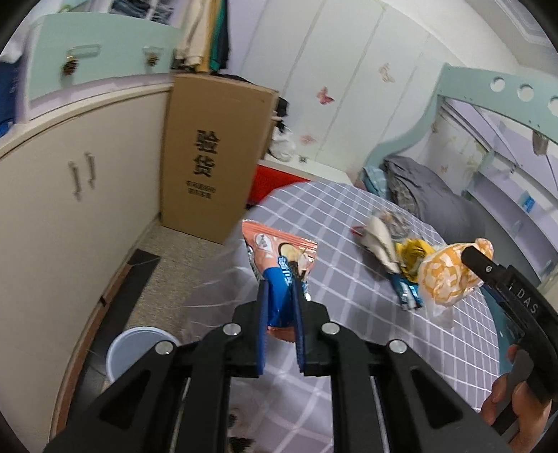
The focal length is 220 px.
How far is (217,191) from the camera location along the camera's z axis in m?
1.020

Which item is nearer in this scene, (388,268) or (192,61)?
(388,268)

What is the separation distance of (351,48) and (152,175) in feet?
4.843

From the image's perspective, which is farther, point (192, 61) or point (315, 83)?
point (315, 83)

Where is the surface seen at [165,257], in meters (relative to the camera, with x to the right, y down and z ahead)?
(-0.575, 0.155, 1.009)

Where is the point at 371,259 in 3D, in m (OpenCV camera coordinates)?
(0.138, 0.048, 0.307)

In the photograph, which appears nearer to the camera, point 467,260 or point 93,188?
point 467,260

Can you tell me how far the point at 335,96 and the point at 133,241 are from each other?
1.530m

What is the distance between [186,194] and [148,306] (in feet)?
1.863

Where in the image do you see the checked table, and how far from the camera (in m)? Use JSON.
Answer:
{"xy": [348, 300], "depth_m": 0.232}

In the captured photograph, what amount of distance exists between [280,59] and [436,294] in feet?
5.166

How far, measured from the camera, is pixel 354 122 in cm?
141.8

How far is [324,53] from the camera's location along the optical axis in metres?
1.128

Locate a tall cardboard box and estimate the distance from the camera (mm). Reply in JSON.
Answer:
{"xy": [216, 153], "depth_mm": 901}

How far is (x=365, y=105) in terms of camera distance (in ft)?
4.364

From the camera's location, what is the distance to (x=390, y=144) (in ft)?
4.810

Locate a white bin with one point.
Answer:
(140,353)

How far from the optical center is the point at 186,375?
6.0 cm

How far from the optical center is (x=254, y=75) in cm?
124.7

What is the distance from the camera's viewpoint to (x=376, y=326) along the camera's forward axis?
211mm
